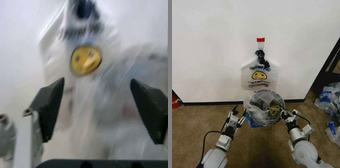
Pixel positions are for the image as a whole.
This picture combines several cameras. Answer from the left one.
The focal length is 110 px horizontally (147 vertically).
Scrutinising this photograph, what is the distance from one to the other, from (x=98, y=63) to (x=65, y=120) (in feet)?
0.68

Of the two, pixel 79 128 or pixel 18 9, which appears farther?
pixel 79 128

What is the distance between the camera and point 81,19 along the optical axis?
0.40 m

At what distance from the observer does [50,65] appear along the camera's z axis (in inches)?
15.38

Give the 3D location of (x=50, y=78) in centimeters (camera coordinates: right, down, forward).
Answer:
(-11.5, -1.5, 39.7)

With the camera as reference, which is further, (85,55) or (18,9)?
(85,55)

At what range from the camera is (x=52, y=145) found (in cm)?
44.5

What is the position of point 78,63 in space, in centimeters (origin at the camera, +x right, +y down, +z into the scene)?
(-2.0, -5.5, 42.1)

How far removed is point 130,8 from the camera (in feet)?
1.56

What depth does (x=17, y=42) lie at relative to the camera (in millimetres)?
351

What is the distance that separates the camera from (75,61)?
0.42m

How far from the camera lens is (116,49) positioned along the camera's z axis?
445 millimetres

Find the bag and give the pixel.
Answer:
(92, 88)

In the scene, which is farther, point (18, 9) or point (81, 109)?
point (81, 109)

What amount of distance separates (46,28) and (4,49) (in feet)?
0.43

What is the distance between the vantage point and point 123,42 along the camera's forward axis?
0.49 metres

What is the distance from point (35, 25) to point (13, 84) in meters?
0.15

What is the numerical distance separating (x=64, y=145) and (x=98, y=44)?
33.1 cm
